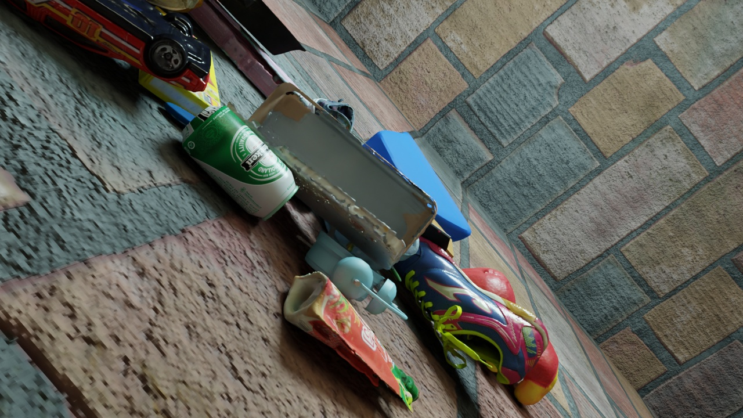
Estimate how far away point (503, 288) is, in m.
0.73
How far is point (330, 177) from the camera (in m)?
0.48
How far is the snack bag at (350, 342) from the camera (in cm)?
43.6
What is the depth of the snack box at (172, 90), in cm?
54.1
